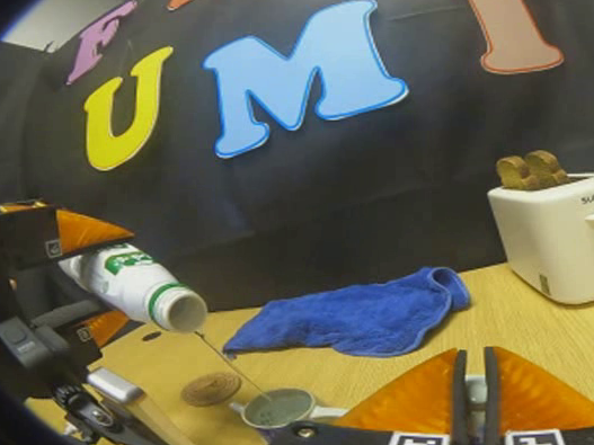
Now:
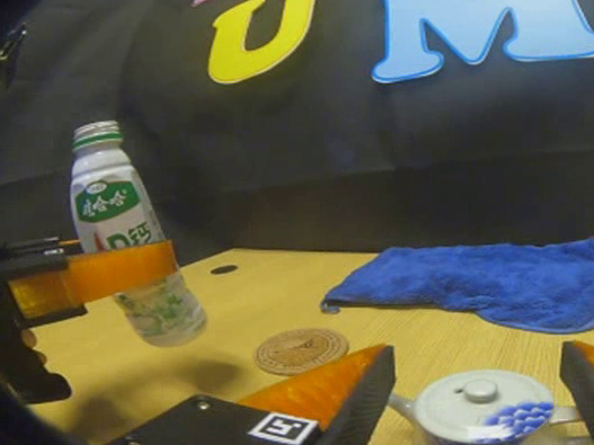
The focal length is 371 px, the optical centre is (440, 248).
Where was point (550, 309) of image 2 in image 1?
[384, 337]
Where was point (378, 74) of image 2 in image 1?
[220, 150]
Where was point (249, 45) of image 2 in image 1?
[115, 130]
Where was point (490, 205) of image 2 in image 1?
[338, 252]
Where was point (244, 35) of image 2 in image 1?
[109, 119]
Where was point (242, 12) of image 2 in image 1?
[106, 94]
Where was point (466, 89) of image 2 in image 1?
[293, 153]
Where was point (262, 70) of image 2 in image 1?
[128, 156]
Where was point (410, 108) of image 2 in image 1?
[252, 178]
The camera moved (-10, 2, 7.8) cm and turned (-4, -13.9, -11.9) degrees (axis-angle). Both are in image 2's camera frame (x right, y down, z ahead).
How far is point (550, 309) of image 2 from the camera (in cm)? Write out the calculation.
Same point in image 1: (384, 337)
Lens distortion: too large to triangulate
Depth ≈ 36.5 cm
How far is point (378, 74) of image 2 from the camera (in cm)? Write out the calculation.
Same point in image 1: (220, 150)
Lens distortion: too large to triangulate
Depth ≈ 57.9 cm
